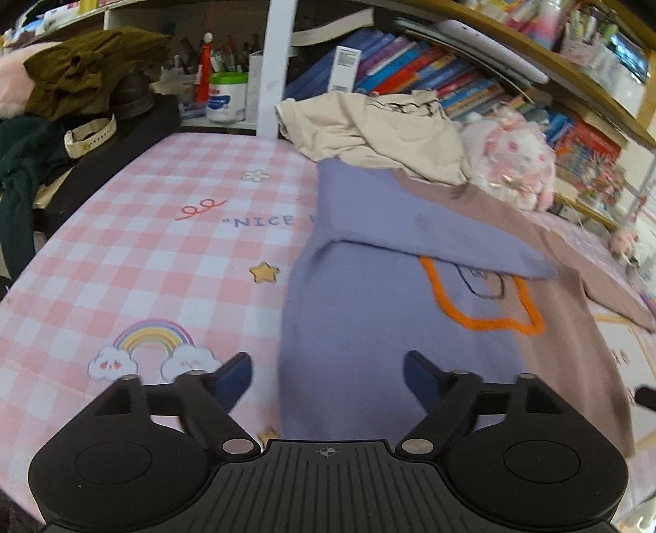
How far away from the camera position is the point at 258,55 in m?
0.45

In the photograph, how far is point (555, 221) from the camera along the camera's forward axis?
522 mm

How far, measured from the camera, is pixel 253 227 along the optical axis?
0.31 m

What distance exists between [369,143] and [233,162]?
0.713ft

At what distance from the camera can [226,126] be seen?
0.54m

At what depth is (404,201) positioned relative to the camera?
1.232 feet

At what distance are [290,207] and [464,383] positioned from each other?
294 mm

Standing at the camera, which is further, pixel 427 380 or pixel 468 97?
pixel 468 97

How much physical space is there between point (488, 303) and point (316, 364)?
0.613 feet

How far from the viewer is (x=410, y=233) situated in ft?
1.07

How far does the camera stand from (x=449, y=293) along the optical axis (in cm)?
27.5

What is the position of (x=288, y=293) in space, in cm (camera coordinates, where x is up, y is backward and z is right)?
(-0.8, -23.7, -3.1)

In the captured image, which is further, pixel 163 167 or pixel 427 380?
pixel 163 167

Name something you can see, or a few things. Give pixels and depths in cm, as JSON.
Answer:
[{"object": "pink checked table cover", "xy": [135, 254], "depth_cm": 24.9}]

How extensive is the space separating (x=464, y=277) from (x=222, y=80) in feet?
1.77

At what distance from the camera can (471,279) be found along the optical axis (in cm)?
29.9

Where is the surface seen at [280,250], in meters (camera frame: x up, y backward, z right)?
(0.031, -0.287, -0.046)

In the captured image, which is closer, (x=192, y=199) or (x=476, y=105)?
(x=192, y=199)
